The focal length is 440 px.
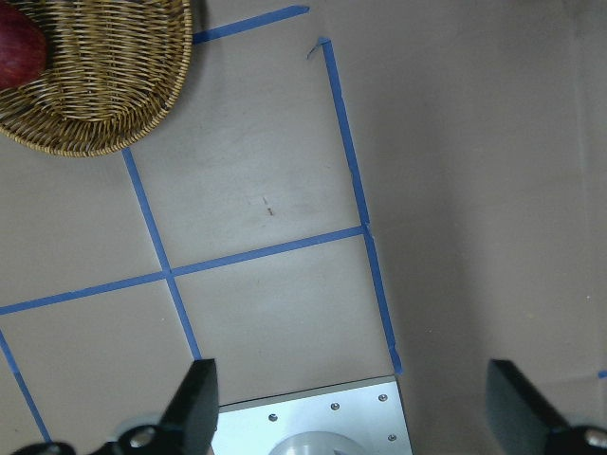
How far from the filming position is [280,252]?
50.8cm

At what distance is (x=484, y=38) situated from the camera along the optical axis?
17.43 inches

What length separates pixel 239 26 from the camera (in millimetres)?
448

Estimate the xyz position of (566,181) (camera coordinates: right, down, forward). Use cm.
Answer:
(28.0, -4.9, 47.4)

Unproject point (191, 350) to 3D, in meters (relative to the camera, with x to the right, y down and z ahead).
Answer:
(-0.145, 0.154, 0.545)

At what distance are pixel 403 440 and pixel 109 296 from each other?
1.344 ft

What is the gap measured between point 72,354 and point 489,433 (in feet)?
1.768

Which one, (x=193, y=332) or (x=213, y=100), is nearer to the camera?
(x=213, y=100)

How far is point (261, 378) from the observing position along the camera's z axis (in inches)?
21.72

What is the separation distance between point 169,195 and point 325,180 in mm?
177

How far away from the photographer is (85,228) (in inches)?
20.06

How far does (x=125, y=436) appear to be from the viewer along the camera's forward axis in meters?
0.101

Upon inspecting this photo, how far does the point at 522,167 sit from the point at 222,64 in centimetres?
33.7

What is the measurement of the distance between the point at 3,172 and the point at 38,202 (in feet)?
0.164

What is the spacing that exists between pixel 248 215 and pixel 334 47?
201 mm

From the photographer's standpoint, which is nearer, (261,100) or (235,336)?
(261,100)

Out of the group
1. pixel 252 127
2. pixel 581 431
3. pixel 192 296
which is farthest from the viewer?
pixel 192 296

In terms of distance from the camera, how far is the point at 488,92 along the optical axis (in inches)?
17.91

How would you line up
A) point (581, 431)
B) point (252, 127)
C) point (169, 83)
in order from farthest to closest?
1. point (252, 127)
2. point (169, 83)
3. point (581, 431)

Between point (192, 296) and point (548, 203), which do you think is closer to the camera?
point (548, 203)

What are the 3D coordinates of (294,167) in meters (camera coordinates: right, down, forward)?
(-0.015, -0.065, 0.483)

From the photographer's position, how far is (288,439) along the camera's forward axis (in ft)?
1.851

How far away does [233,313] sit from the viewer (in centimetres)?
53.0
